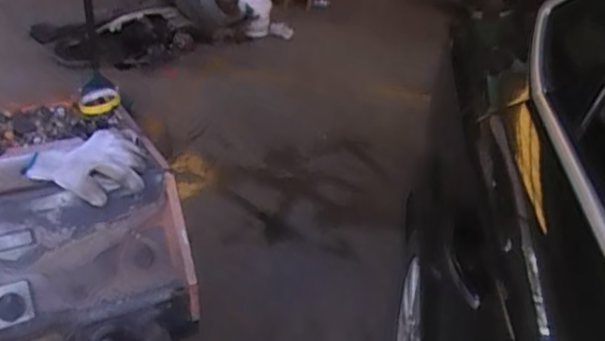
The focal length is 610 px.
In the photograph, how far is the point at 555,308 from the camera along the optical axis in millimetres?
1988

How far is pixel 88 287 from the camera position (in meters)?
1.028

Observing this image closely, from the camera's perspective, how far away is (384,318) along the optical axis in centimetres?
210.8

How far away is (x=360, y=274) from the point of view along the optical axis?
7.875 ft

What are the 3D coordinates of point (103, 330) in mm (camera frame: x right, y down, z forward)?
(-344, 276, 1047)

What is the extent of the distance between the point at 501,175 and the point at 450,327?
0.457m

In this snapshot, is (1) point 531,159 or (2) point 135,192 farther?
(1) point 531,159

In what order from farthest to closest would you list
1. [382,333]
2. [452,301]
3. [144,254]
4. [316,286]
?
[316,286] > [382,333] > [452,301] > [144,254]

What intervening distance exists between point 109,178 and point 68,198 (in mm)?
74

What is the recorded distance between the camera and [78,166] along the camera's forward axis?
3.317 ft

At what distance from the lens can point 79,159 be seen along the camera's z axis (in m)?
1.017

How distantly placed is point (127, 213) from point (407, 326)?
0.943m

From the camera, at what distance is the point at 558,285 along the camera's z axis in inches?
75.62

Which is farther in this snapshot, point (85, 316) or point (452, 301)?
point (452, 301)

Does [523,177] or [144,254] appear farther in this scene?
[523,177]

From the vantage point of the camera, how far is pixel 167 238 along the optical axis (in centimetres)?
111.3

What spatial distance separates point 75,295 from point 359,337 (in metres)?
1.255

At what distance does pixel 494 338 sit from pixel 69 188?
115.6cm

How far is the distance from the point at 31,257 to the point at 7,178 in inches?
5.61

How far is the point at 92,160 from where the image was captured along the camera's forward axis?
3.323 ft

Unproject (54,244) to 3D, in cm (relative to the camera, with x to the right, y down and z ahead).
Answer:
(-41.2, 12.2, 101.0)

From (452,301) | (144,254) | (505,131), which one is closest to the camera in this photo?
(144,254)

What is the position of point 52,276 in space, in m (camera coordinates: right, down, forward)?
(-0.412, 0.175, 1.001)
